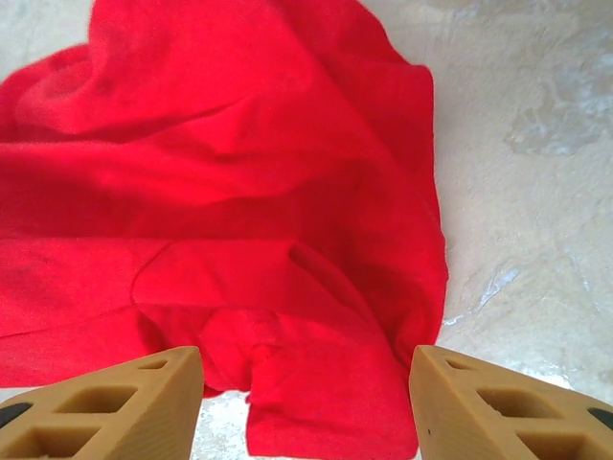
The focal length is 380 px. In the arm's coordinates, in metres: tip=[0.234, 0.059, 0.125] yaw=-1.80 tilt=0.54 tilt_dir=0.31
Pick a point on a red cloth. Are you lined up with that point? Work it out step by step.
Red cloth: at (239, 220)
Going straight down, the gripper lands at: (367, 293)
Gap right in the picture ≈ -0.062 m
Gap up in the picture ≈ 0.037 m
Picture right, in the arm's axes = (cos(yaw), sin(yaw)) = (cos(-1.80), sin(-1.80)) = (-0.227, -0.974)
Picture up, in the arm's axes = (-sin(yaw), cos(yaw)) = (0.974, -0.227)
Move = gap right × picture right + gap up × picture up = -0.062 × (-0.227, -0.974) + 0.037 × (0.974, -0.227) = (0.050, 0.052) m
Goal = tip + move = (0.234, 0.059) + (0.050, 0.052) = (0.284, 0.111) m
Distance to move = √(0.050² + 0.052²) = 0.072 m
Lined up (within 0.02 m)? 0.072 ≥ 0.02, so no
